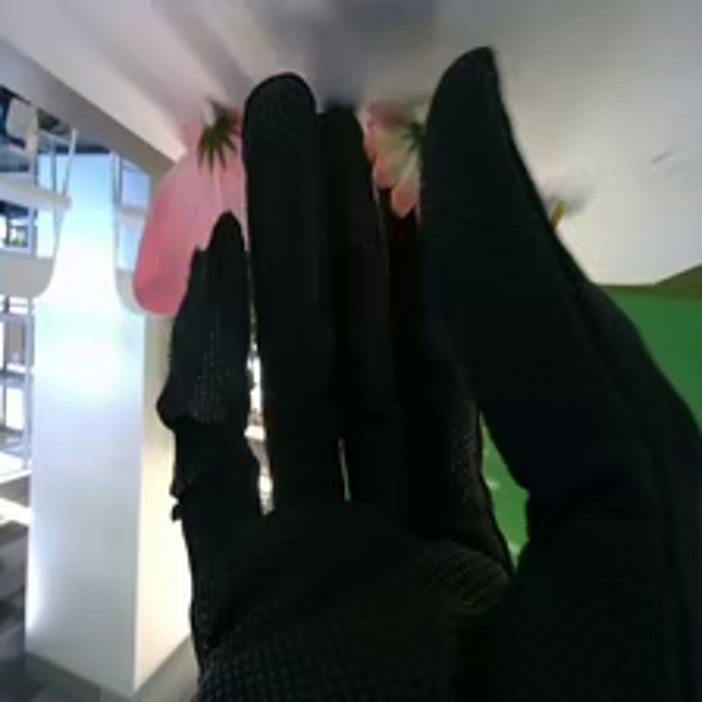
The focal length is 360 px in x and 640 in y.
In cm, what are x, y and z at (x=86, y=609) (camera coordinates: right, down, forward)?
(-201.8, 110.5, 263.9)

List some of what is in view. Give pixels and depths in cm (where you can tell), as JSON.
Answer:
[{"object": "pink petalled flower", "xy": [186, 233], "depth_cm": 13.7}, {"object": "paler flower", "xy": [387, 145]}]

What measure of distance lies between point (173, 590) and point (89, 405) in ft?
3.493

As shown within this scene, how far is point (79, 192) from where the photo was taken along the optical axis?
2.665 metres

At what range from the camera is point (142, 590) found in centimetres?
264.2

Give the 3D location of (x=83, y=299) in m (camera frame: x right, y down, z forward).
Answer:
(-2.058, -0.211, 2.661)

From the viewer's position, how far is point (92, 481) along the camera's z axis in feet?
8.674

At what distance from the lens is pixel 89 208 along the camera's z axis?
8.709 feet

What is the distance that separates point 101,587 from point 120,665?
13.95 inches

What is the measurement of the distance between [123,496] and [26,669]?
114.7cm

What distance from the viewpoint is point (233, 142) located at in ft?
0.443

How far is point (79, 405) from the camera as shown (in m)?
2.664

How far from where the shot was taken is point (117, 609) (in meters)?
2.602

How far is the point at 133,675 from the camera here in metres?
2.579

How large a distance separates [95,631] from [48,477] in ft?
2.496
